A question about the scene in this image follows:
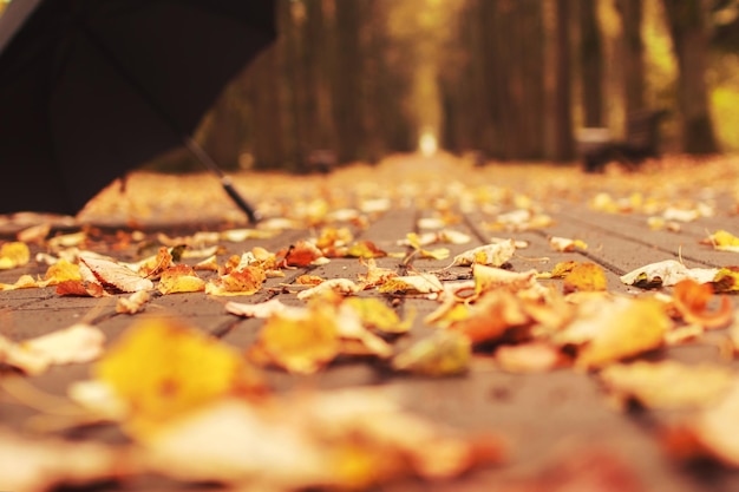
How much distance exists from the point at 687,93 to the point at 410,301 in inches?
570

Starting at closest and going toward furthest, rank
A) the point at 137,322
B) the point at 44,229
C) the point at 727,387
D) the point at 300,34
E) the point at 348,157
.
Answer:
the point at 727,387
the point at 137,322
the point at 44,229
the point at 300,34
the point at 348,157

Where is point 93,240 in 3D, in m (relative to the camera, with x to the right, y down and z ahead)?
(-1.79, -0.04, 4.99)

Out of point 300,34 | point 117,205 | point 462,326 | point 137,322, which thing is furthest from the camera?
point 300,34

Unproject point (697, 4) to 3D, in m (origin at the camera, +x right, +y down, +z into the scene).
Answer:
(6.26, -4.62, 14.69)

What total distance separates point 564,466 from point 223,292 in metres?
1.68

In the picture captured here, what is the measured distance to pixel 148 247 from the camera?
4.10m

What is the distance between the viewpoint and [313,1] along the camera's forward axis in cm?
1942

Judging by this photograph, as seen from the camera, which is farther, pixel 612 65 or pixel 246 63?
pixel 612 65

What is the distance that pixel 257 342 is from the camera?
5.75 ft

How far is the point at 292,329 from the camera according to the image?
153 cm

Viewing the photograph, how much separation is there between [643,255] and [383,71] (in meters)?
34.5

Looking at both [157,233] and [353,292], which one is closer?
[353,292]

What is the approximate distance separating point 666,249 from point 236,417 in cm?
280

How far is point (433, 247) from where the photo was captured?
148 inches

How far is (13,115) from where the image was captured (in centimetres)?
478

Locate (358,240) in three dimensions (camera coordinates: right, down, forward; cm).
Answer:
(-6, -3, 433)

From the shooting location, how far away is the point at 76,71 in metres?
5.12

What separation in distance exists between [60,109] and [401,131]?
159ft

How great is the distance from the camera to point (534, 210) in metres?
6.05

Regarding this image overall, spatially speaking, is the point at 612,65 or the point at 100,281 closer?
the point at 100,281

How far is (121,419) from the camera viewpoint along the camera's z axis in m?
1.29

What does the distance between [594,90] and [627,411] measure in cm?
1709
